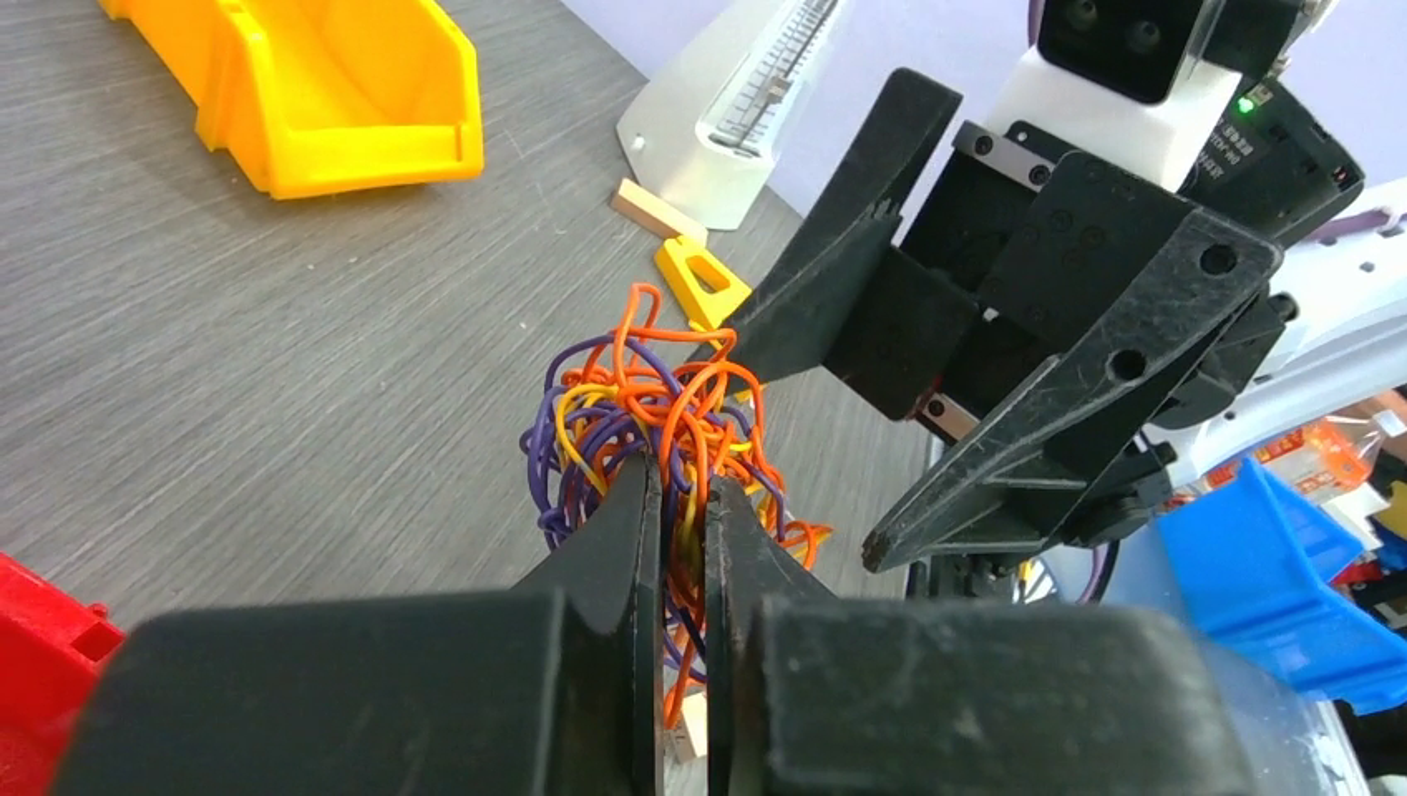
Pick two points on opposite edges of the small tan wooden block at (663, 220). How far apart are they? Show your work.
Physical size: about 7.3 cm
Edges: (616, 190), (701, 245)
Size in pixels = sqrt((701 - 616)^2 + (245 - 190)^2) = 101 px
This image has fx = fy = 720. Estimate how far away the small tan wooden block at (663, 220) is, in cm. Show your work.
Depth = focal length * physical size / size in pixels = 720 * 7.3 / 101 = 52.0 cm
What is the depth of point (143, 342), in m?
0.28
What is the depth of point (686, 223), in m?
0.54
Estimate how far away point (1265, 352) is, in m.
0.31
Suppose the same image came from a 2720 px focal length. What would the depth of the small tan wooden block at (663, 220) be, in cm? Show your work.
Depth = focal length * physical size / size in pixels = 2720 * 7.3 / 101 = 196.6 cm
